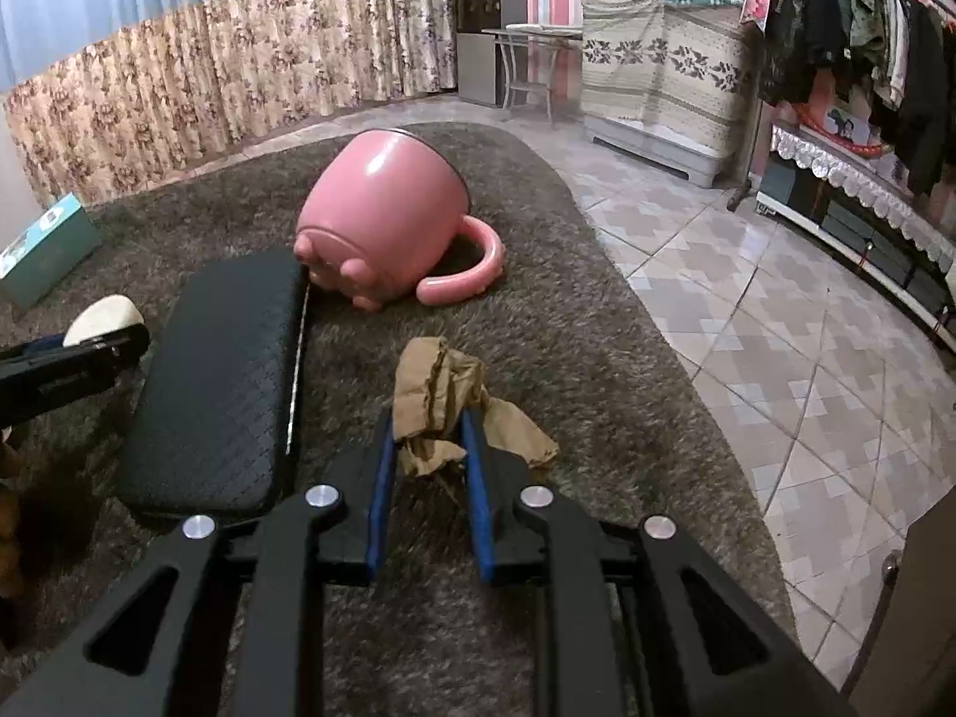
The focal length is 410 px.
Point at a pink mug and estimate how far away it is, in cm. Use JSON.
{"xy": [386, 209], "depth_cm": 18.1}
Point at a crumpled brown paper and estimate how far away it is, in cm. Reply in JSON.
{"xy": [439, 382], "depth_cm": 11.5}
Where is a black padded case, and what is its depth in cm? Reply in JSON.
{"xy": [220, 382], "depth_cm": 15.8}
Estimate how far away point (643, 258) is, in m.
1.105
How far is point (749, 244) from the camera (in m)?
1.149
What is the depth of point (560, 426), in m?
0.146
